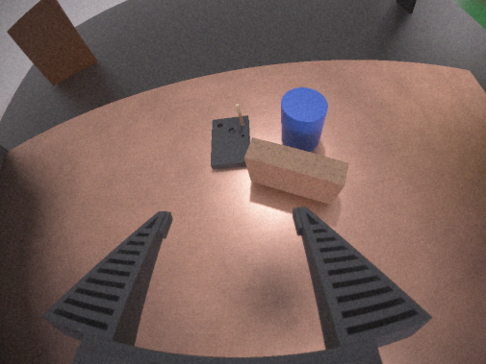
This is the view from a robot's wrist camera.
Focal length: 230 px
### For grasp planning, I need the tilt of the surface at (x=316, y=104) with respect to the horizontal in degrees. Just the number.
0

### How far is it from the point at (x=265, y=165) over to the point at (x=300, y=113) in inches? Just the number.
3

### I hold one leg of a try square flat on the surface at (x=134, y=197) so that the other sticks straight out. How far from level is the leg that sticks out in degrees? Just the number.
90

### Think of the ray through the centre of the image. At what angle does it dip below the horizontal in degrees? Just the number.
66

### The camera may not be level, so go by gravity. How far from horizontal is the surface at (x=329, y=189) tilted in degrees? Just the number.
90

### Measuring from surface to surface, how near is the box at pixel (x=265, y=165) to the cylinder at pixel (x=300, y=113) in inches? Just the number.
1

